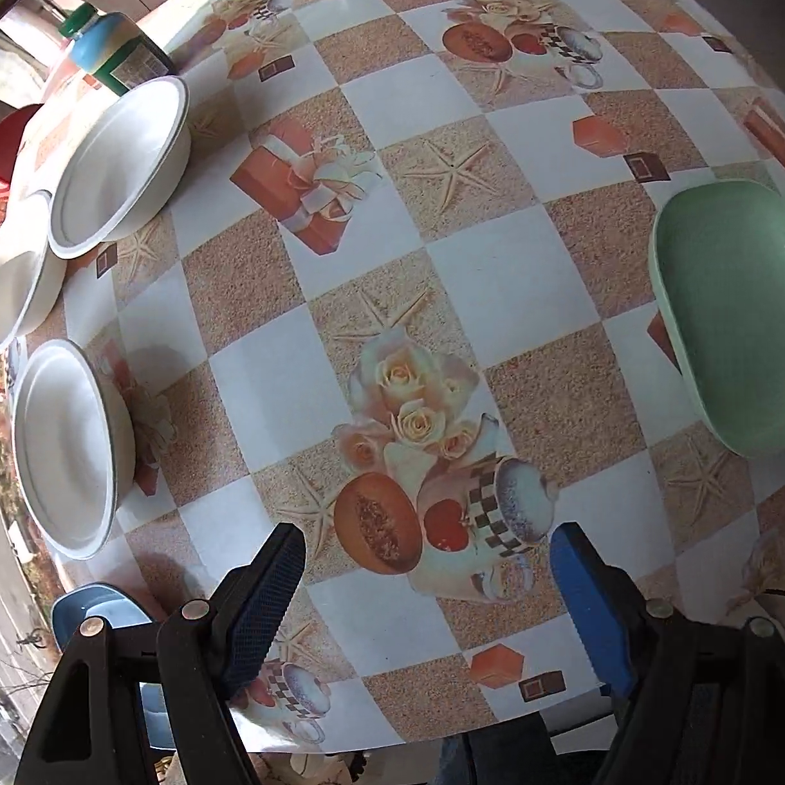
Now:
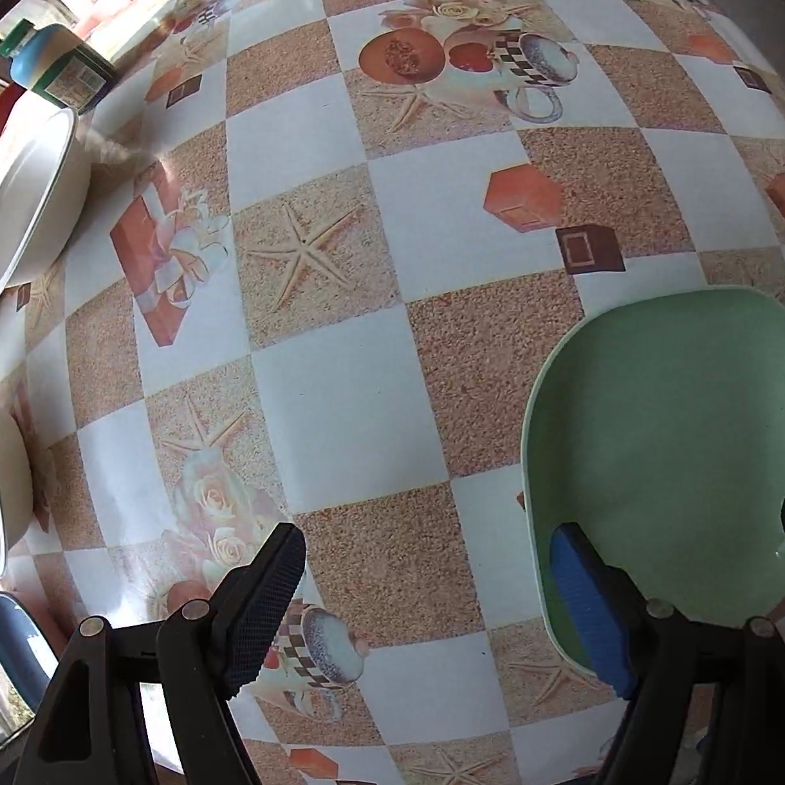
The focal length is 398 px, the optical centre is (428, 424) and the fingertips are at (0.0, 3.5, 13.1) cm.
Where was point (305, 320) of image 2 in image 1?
[469, 217]
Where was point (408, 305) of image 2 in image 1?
[545, 204]
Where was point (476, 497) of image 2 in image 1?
[620, 334]
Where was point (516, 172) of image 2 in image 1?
[588, 121]
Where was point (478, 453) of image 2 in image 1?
[615, 300]
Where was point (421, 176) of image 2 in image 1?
[526, 123]
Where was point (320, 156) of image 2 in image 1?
[443, 110]
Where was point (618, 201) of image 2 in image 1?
[654, 137]
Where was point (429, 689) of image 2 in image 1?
[611, 523]
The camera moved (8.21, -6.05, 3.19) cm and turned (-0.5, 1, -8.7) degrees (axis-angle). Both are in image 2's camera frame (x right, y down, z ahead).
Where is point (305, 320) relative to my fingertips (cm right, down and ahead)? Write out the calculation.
In image 1: (469, 217)
Lens distortion: too large to triangulate
Depth by eye ≈ 14.9 cm
Right of the camera ≈ -4.9 cm
Down from the camera ≈ -4.1 cm
Offset = (right, down, depth) − fingertips = (-4.9, -4.1, 14.9) − (0.0, 3.5, 13.1) = (-4.9, -7.6, 1.8) cm
Between the fingers? no
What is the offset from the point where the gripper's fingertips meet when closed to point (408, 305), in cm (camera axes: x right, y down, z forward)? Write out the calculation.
In image 1: (545, 204)
Lens distortion: too large to triangulate
Depth by eye ≈ 14.7 cm
Right of the camera = (x − centre x) × depth / focal length = (408 − 428) × 14.7 / 398 = -0.7 cm
Down from the camera = (y − centre y) × depth / focal length = (305 − 424) × 14.7 / 398 = -4.4 cm
Offset = (right, down, depth) − fingertips = (-0.7, -4.4, 14.7) − (0.0, 3.5, 13.1) = (-0.7, -7.9, 1.6) cm
Between the fingers? no
